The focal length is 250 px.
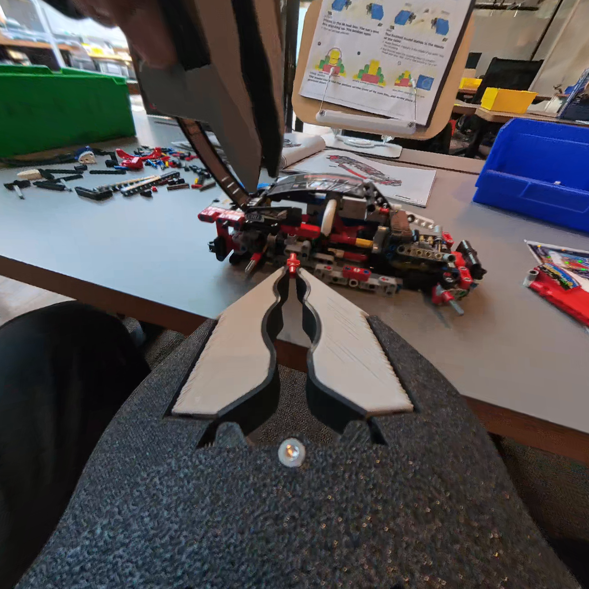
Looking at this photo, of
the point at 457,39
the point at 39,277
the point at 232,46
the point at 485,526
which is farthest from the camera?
the point at 457,39

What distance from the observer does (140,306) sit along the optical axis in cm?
20.3

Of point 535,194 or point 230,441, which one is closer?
point 230,441

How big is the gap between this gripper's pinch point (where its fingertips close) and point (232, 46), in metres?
0.109

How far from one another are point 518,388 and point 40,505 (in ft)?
1.300

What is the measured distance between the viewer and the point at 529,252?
301mm

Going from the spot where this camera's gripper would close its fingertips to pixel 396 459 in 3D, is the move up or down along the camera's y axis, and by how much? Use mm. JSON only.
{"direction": "down", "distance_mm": 48}

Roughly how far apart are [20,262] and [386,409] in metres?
0.310

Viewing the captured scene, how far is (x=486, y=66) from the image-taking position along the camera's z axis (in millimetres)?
4256

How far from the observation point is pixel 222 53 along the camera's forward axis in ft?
0.345

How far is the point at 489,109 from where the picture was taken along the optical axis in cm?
152.8

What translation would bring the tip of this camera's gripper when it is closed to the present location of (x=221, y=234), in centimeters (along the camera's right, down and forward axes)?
(-6.3, -3.8, 6.2)

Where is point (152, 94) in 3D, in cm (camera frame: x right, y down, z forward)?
(-7.5, -10.6, 13.1)

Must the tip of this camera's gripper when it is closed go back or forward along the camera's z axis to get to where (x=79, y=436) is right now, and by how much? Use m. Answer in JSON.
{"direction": "forward", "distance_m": 0.112}

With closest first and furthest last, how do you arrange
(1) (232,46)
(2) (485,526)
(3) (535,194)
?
(2) (485,526)
(1) (232,46)
(3) (535,194)

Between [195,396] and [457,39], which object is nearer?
[195,396]

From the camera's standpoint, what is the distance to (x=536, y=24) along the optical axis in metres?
4.048

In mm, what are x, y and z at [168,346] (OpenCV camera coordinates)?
(-482, 197, 943)

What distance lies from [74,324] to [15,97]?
0.372 metres

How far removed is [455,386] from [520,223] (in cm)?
34.8

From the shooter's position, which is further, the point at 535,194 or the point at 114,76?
the point at 114,76

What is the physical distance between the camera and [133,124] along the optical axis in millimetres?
543

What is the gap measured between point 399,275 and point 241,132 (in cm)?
17.1

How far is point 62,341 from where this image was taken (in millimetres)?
305

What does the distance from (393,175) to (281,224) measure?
1.273 feet

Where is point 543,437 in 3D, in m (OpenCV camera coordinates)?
(0.155, 0.089, 0.154)

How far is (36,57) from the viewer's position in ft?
7.294
